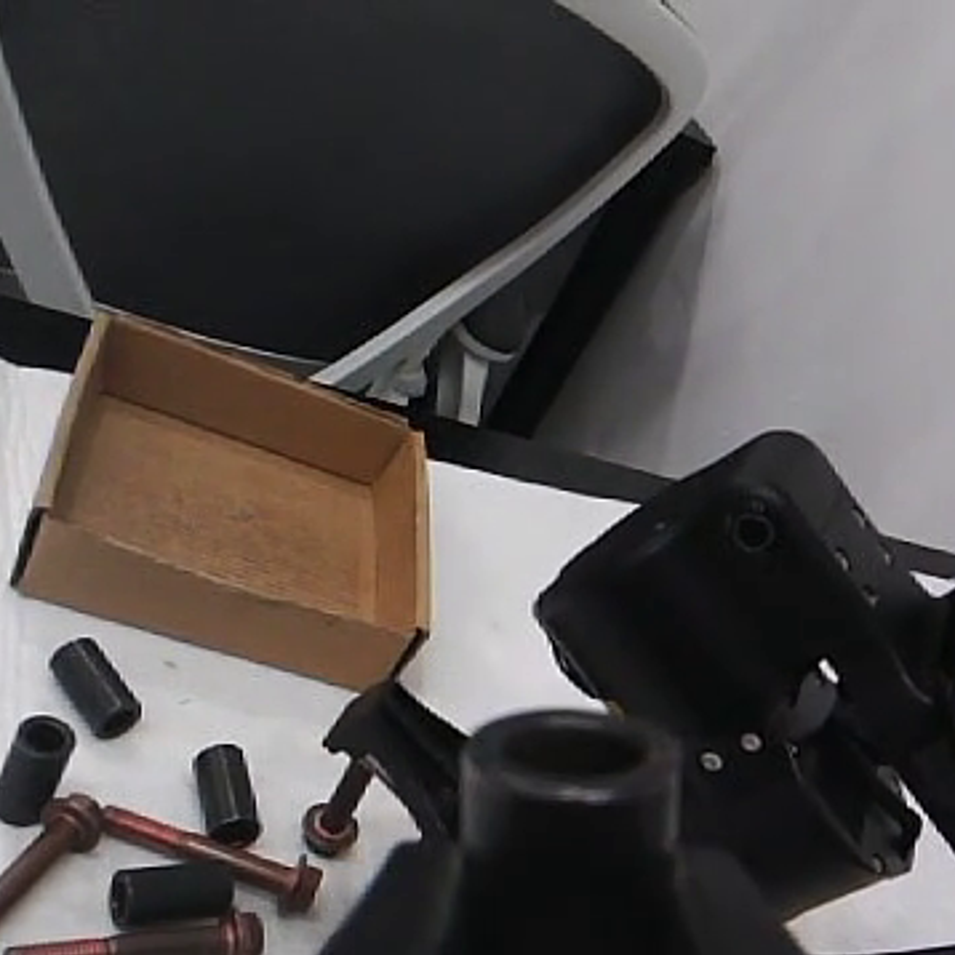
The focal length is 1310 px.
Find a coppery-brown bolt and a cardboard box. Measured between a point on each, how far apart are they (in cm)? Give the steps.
Coppery-brown bolt: at (294, 886), depth ≈ 43.1 cm
Cardboard box: at (230, 508), depth ≈ 58.2 cm
Difference across the image ≈ 14.5 cm
Depth difference = 58.2 − 43.1 = 15.1 cm
Distance = √(difference across the image² + depth difference²) = √(14.5² + 15.1²) = 20.9 cm
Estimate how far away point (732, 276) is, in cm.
150.0
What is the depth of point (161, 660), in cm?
49.7
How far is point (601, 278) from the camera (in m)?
1.725
